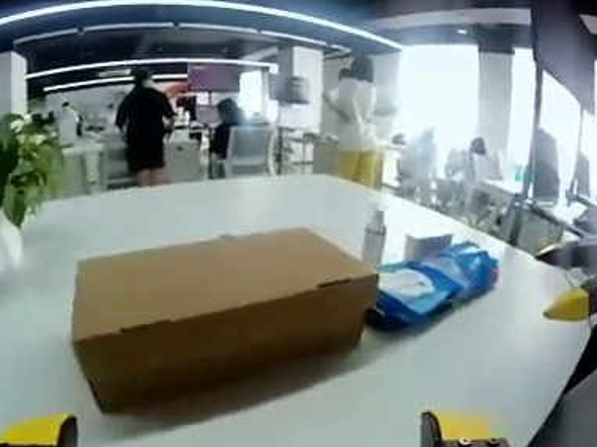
**Next: the closed brown cardboard shoe box near x=219, y=309 or pixel x=87, y=334, which is closer to the camera? Use a full sentence.**
The nearer to the camera, of the closed brown cardboard shoe box near x=219, y=309 and pixel x=87, y=334, is pixel x=87, y=334.

**How far back from the lens is pixel x=456, y=35? Use a full sentence.**
The distance from the camera to pixel x=456, y=35 is 4.11 metres.

**What is the depth value of pixel x=278, y=180? Use a full sentence.**
Pixel x=278, y=180 has a depth from the camera of 1.25 metres.

**How far off is pixel x=503, y=202 from whoever took this picture? Use a full sentence.**
The estimated depth of pixel x=503, y=202 from the camera is 2.06 metres.

**Estimate the true distance between the closed brown cardboard shoe box near x=219, y=309 and pixel x=87, y=334. Use a full sentence.**
The closed brown cardboard shoe box near x=219, y=309 and pixel x=87, y=334 sit about 0.11 metres from each other.

**I need the actual distance from pixel x=456, y=35 to pixel x=278, y=180, not the on-screen one. Use a full sentence.**
distance from pixel x=456, y=35 to pixel x=278, y=180 is roughly 4.74 metres

